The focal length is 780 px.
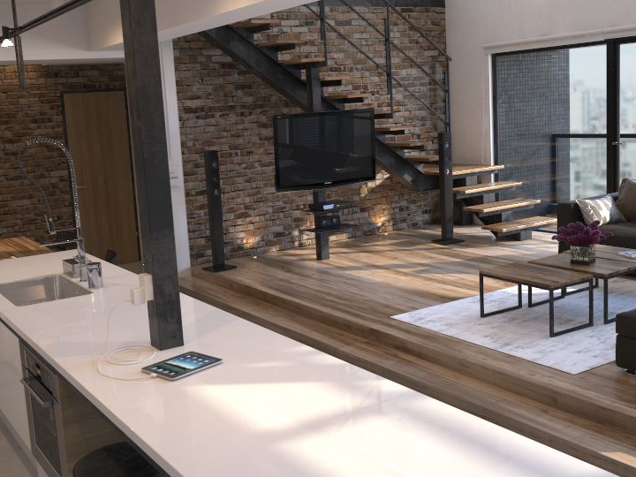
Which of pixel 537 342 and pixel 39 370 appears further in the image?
pixel 537 342

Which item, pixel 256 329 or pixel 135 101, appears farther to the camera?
pixel 256 329

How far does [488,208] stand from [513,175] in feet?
3.28

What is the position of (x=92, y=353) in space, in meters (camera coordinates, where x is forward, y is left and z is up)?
(3.00, 0.87, -0.45)

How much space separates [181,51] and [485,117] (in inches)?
147

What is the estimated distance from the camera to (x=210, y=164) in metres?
7.69

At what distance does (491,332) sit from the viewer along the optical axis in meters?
5.35

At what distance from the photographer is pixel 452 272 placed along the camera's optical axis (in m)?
7.22

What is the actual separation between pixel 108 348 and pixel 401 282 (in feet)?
14.1

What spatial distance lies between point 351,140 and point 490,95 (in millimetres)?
2284

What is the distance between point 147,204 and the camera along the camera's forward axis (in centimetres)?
290

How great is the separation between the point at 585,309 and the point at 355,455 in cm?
417

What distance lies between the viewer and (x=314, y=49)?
8.69 metres

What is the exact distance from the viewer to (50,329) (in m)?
3.37

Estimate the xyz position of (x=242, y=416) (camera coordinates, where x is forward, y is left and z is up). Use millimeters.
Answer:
(2325, 225, -528)

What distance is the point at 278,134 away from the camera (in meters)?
7.45

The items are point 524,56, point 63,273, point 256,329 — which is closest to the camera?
point 256,329

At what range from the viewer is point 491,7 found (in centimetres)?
907

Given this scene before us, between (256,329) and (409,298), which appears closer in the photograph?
(256,329)

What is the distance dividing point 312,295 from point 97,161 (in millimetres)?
3909

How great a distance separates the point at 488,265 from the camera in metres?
7.43

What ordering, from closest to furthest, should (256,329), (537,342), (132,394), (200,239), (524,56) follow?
(132,394) < (256,329) < (537,342) < (200,239) < (524,56)

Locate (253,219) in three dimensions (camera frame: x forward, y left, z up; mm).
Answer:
(8500, 699, 207)
